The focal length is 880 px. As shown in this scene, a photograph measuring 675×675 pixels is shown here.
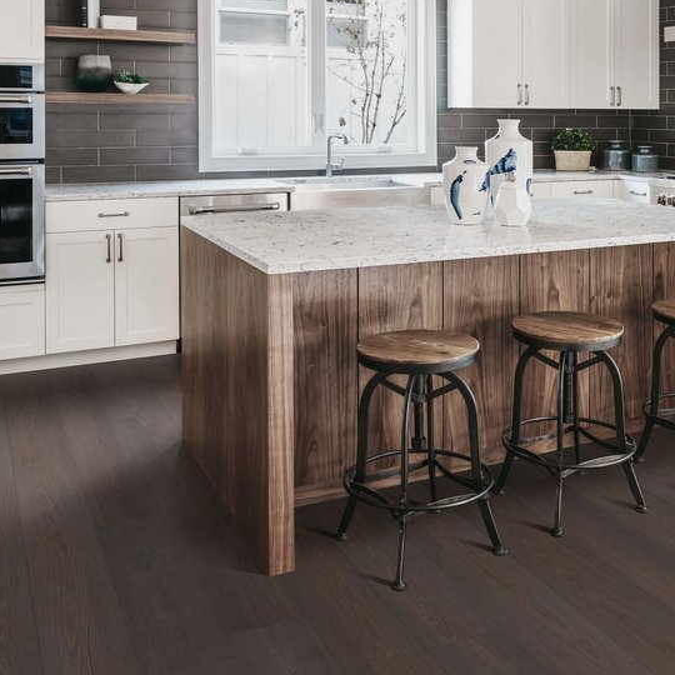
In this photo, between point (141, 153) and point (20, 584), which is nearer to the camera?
point (20, 584)

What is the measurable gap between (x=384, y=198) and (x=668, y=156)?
2510mm

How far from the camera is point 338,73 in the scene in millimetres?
5648

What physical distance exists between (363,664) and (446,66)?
4.62 metres

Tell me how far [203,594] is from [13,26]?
9.89 feet

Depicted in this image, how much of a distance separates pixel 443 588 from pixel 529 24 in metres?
4.42

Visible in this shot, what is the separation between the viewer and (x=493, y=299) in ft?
10.1

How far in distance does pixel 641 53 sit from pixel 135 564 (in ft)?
17.3

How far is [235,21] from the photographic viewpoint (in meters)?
5.28

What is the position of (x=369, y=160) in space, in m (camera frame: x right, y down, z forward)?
(0.21, -1.14, 5.70)

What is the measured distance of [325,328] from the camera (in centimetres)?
280

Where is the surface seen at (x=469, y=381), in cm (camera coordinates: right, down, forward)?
(46, 15, 308)

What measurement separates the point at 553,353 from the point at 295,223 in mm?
1063

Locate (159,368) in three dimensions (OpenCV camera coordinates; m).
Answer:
(-0.92, 0.16, 4.53)

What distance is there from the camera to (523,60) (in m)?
5.74

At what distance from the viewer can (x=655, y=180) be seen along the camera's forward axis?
5.59 meters

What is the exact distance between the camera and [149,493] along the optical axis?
295cm

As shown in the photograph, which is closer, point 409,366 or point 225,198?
point 409,366

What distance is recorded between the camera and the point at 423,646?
205cm

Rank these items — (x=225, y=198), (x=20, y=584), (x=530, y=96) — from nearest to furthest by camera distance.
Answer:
1. (x=20, y=584)
2. (x=225, y=198)
3. (x=530, y=96)

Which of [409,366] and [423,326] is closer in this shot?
[409,366]

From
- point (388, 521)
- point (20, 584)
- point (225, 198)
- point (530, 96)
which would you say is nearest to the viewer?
point (20, 584)

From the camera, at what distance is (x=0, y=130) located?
4071mm
